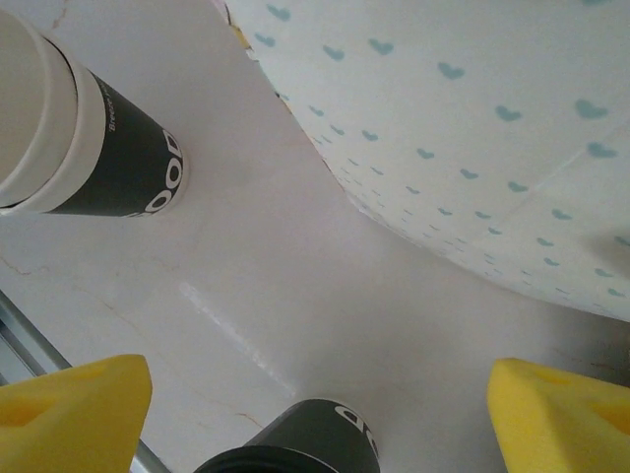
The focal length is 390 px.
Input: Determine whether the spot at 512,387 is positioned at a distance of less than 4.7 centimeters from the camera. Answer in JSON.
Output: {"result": false}
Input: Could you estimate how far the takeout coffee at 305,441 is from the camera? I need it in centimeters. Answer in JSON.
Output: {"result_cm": 15.4}
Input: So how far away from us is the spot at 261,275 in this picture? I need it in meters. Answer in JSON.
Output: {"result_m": 0.254}
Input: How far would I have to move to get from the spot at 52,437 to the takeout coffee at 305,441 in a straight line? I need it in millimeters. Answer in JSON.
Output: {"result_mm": 111}
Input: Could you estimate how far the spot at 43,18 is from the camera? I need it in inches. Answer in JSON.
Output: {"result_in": 12.3}
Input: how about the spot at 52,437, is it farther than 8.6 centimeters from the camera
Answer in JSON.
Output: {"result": false}
